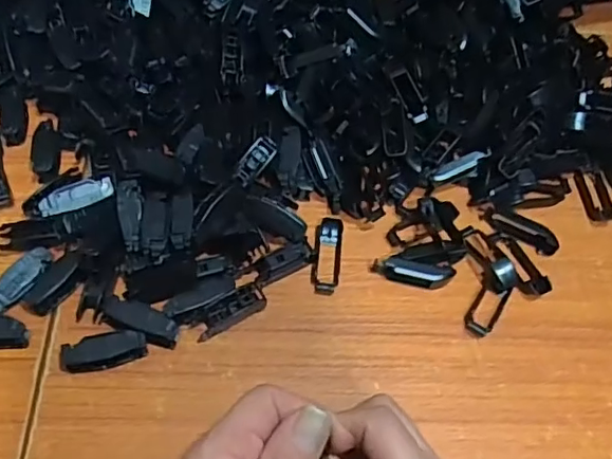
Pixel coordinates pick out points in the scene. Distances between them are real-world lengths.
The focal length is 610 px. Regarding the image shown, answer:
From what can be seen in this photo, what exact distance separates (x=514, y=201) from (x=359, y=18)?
0.641 feet

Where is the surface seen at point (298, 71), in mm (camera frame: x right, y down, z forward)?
(-6, -123, 472)

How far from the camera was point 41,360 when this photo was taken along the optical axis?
0.368m

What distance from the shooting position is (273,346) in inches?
15.44

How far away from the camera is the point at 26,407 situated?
0.352 meters

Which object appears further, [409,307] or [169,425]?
[409,307]

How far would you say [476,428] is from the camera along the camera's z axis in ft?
1.229

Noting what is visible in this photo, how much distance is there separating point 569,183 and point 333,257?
20.3cm

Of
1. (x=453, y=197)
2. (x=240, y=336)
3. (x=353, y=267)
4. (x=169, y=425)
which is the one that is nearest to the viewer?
(x=169, y=425)

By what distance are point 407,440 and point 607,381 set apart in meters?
0.193

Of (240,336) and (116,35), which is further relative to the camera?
(116,35)

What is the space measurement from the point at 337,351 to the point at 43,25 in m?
0.339

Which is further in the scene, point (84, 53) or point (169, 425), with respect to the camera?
point (84, 53)

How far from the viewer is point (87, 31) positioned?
1.546ft

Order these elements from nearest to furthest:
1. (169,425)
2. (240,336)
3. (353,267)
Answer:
(169,425) < (240,336) < (353,267)

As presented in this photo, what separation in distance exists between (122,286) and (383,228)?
0.624ft

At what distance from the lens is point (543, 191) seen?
48.1 centimetres

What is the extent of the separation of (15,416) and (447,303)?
28.4cm

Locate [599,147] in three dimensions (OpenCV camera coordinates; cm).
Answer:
(23.3, -6.5, 48.6)

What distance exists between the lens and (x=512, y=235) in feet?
1.503

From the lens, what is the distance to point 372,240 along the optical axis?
0.446 metres

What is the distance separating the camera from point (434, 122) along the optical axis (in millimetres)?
474

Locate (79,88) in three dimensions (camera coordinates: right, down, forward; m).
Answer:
(-0.166, -0.103, 0.438)
